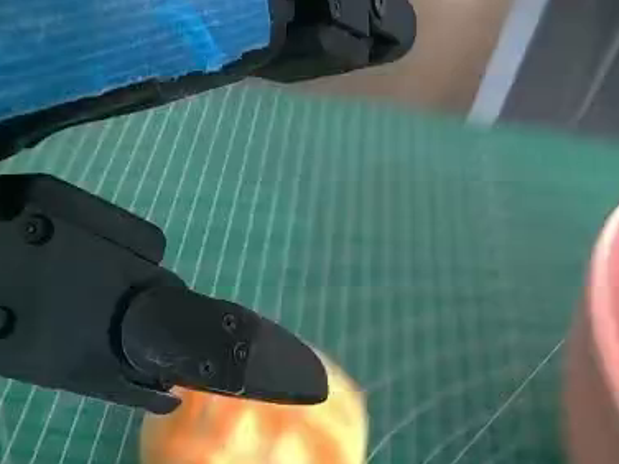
Quick one: depth of point <468, 402> (centimetres)? Roughly is fine.
Around 27cm.
Quick one: depth of point <272, 170> (centimetres)? Roughly is fine.
Around 35cm.
Quick one: depth of point <369, 180> (centimetres)? Roughly is fine.
Around 36cm.
Quick one: depth of point <255, 343> (centimetres)? Roughly is fine.
Around 11cm.
Quick one: depth of point <140, 208> (centimetres)? Roughly is fine.
Around 31cm.
Quick one: depth of point <185, 102> (centimetres)? Roughly is fine.
Around 38cm.
How much distance separates the camera from point <409, 173> (centimetres)? Roughly is fine.
Around 36cm.
Can you measure point <272, 170> to point <255, 343> (centimetres)? Roughly is fine.
Around 24cm.
